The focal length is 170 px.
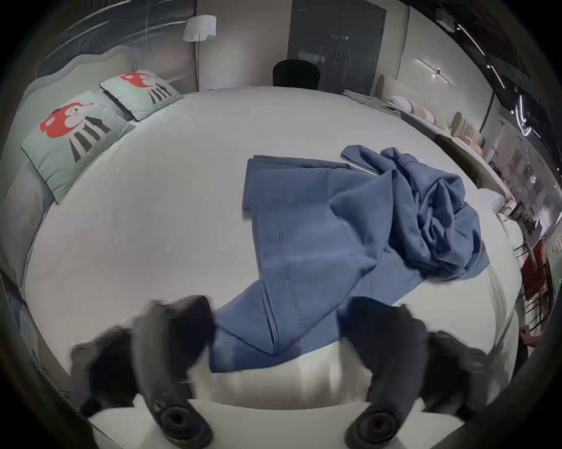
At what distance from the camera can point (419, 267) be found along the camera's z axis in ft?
0.456

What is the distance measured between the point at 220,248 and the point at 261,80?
8.899 feet

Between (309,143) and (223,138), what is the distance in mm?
164

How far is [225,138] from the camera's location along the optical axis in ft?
0.928

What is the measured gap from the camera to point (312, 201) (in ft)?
0.542

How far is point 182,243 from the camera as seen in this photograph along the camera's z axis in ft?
0.474

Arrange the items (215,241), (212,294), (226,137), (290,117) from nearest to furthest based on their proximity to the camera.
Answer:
(212,294) < (215,241) < (226,137) < (290,117)

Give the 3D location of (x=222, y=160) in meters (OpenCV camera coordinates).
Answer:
(-0.090, -0.098, 0.232)

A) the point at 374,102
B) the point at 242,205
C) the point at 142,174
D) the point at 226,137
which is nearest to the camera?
the point at 242,205

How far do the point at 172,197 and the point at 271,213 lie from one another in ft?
0.441

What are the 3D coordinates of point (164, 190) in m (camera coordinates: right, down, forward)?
(-0.160, -0.046, 0.189)

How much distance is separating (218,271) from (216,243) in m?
0.028

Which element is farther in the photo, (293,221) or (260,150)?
(260,150)

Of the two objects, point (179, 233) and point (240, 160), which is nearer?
point (179, 233)

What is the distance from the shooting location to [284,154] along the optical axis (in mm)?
250

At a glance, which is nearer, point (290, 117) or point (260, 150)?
point (260, 150)

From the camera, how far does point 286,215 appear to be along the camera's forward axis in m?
0.155

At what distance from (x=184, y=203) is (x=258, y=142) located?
173 millimetres

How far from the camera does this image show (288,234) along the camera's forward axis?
0.144 meters

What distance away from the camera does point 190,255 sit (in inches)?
5.43

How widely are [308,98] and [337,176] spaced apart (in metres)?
0.693

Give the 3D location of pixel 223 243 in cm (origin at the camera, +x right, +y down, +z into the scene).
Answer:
(-5.5, 1.8, 14.9)

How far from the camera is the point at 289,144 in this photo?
27.3 cm
